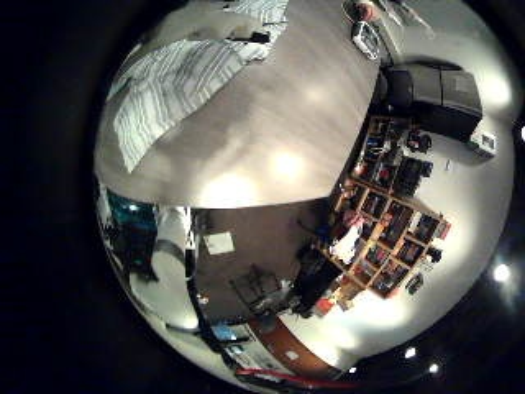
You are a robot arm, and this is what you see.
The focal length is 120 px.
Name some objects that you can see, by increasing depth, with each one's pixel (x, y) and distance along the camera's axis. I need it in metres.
- white cloth: [343, 250]; 1.154 m
- wooden cube bookshelf: [401, 232]; 1.535 m

